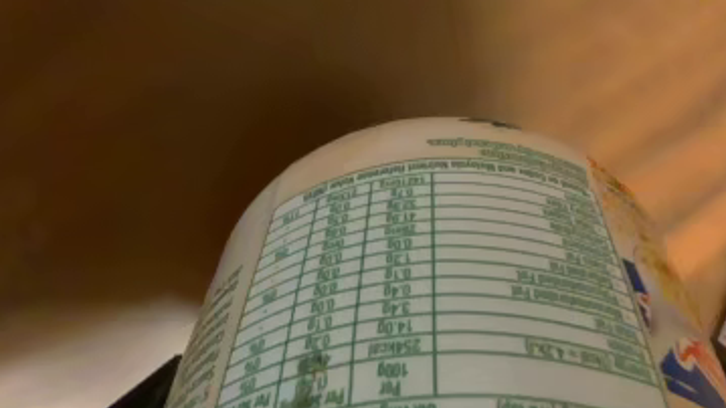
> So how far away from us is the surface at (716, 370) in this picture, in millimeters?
Roughly 71 mm from the viewpoint.
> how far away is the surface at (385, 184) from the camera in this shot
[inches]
The depth is 3.1 in.
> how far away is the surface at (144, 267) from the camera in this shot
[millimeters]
That's 115 mm.
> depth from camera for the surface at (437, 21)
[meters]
Close to 0.121 m.
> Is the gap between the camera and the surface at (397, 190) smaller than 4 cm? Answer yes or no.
no
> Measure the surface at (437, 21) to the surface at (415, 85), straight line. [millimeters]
Just about 13 mm.
